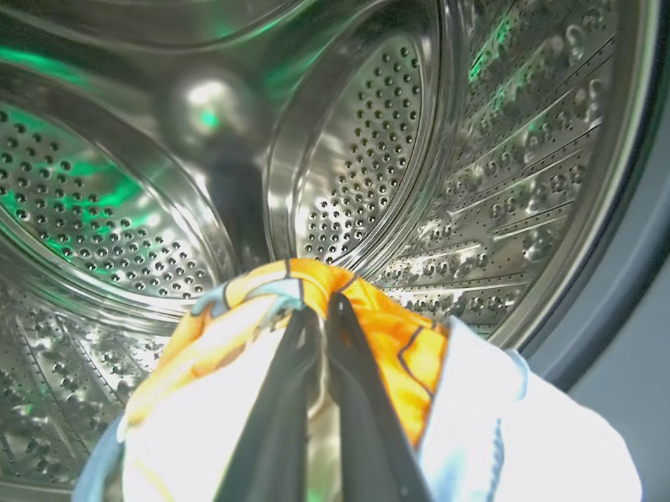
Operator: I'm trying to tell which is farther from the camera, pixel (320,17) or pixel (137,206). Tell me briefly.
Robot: Pixel (137,206) is more distant.
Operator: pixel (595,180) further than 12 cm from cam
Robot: Yes
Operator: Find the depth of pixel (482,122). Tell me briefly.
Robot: It's roughly 34.1 cm from the lens.
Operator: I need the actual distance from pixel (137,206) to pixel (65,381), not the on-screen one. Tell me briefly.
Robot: Approximately 18.3 cm.
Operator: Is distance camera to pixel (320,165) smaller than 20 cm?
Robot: No
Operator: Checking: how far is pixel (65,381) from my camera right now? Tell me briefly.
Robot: Depth: 30.6 cm.
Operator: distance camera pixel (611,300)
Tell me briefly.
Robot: Depth: 13.9 cm.
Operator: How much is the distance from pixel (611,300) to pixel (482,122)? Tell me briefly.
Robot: My estimate is 25.4 cm.
